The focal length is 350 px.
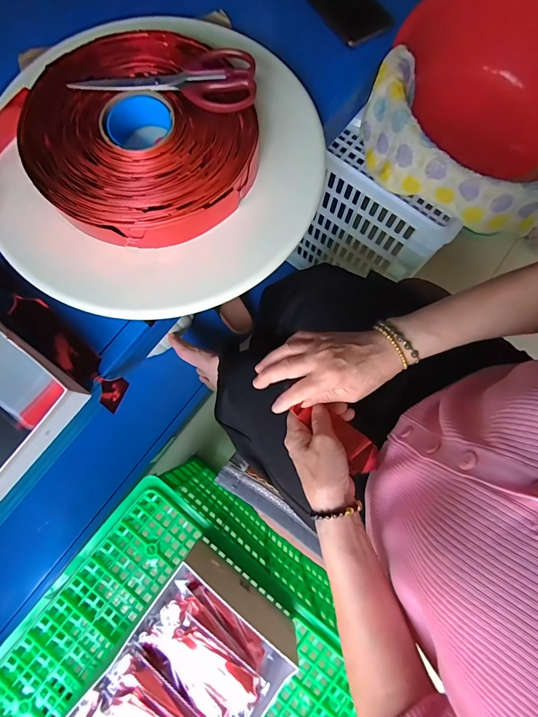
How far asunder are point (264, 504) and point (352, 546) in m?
0.212

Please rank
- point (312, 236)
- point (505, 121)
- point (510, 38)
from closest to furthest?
point (510, 38) → point (505, 121) → point (312, 236)

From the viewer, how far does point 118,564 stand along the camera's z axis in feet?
1.875

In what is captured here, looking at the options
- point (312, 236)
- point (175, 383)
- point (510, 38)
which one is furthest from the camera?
point (175, 383)

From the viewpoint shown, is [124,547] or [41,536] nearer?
[124,547]

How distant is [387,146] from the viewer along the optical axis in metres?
0.503

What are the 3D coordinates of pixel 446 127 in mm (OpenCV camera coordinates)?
(303, -395, 597)

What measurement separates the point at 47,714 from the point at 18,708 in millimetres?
47

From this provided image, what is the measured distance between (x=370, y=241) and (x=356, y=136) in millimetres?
183

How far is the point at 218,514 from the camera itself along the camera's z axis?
699 mm

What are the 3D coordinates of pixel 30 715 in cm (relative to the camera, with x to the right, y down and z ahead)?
(-35.8, 53.7, 52.5)

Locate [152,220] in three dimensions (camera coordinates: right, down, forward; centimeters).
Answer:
(-12.1, -14.3, 36.2)

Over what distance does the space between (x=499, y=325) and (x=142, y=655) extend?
595 mm

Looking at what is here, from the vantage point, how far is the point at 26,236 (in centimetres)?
39.4

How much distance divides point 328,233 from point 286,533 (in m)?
0.599

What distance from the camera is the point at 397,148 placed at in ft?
1.594

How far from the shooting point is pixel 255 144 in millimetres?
393

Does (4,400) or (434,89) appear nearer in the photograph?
(4,400)

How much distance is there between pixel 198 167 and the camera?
1.234 ft

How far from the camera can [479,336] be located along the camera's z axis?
34.2 cm

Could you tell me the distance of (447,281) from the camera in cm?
114.6

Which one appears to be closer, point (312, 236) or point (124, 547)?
point (124, 547)

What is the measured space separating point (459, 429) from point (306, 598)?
55.8 cm
